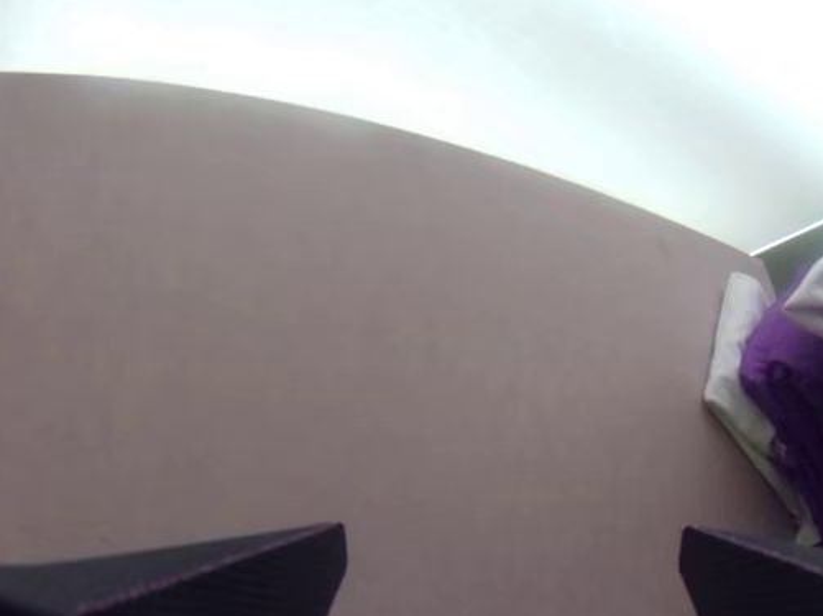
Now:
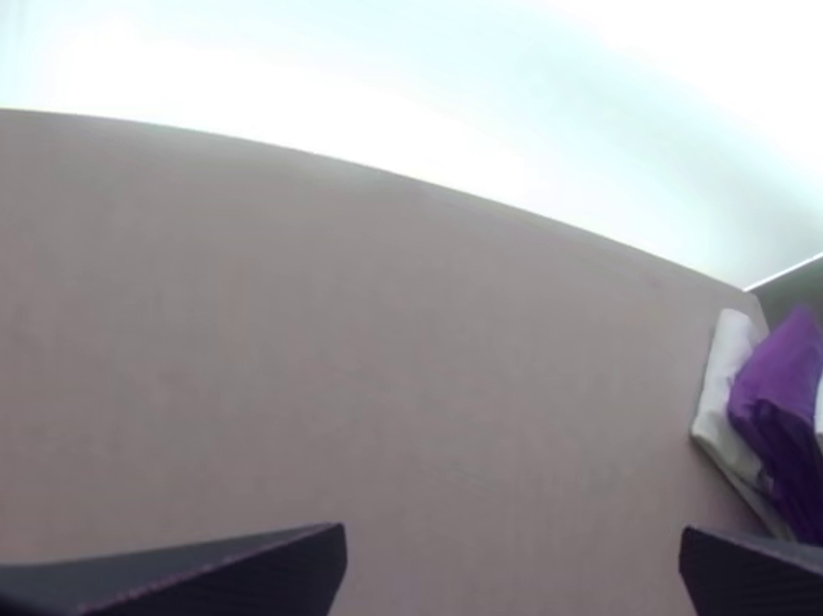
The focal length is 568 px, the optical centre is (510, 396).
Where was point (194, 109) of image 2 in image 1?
[184, 71]
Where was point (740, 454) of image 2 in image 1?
[752, 419]
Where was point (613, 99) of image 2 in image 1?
[619, 56]
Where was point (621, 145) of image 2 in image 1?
[627, 104]
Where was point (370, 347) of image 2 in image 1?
[372, 309]
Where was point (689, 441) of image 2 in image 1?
[701, 405]
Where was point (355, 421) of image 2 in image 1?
[358, 387]
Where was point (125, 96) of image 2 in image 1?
[112, 60]
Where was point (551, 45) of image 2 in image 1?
[555, 0]
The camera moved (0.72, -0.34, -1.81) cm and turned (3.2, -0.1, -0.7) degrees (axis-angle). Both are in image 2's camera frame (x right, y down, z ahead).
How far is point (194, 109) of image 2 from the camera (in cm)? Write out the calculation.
Same point in image 1: (184, 71)
Lens distortion: too large to triangulate
Estimated depth ≈ 38.5 cm
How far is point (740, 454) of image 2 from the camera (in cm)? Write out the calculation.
Same point in image 1: (752, 419)
Lens distortion: too large to triangulate
Estimated depth ≈ 54.6 cm
